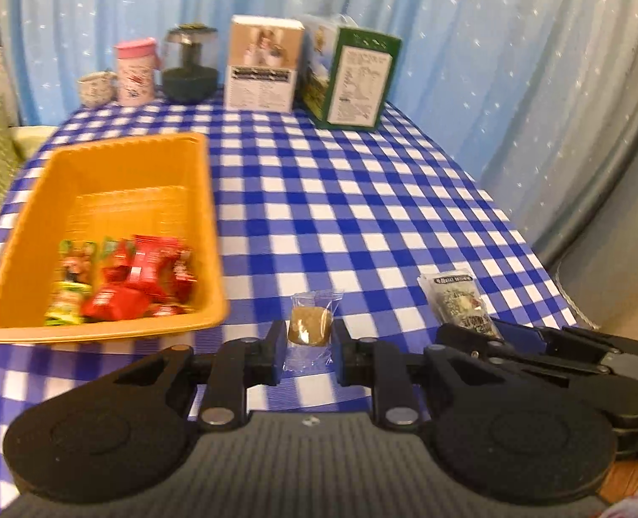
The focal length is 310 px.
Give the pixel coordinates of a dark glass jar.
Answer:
[190, 63]

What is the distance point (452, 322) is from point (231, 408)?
0.546 ft

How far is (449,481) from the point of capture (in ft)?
0.135

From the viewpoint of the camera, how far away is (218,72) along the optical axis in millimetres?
550

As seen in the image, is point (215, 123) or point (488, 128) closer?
point (215, 123)

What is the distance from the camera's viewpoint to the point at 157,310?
239 mm

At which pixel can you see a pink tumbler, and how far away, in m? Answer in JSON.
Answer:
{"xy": [134, 72], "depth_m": 0.469}

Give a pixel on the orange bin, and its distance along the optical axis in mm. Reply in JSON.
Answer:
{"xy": [211, 219], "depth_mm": 260}

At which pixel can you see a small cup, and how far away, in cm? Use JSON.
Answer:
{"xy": [95, 89], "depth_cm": 46.2}

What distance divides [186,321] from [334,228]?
228 millimetres

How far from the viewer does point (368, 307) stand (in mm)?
311

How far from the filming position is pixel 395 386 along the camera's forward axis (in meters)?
0.073

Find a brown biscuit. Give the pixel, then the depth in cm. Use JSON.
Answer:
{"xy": [309, 325], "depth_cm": 15.0}

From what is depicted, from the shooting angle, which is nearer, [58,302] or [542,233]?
[58,302]

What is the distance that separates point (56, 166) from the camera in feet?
0.891

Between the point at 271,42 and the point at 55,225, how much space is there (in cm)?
46.6

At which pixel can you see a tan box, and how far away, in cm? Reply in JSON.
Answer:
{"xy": [262, 63], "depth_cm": 49.9}

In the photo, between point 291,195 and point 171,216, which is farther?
point 291,195

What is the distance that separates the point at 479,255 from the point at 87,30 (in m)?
1.190

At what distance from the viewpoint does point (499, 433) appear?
4.9cm

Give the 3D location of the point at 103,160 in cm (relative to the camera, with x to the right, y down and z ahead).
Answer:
(-26.8, -12.1, 31.1)

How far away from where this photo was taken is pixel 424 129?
90.3 cm

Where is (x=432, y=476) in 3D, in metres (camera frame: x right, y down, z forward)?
(0.020, 0.039, 0.043)
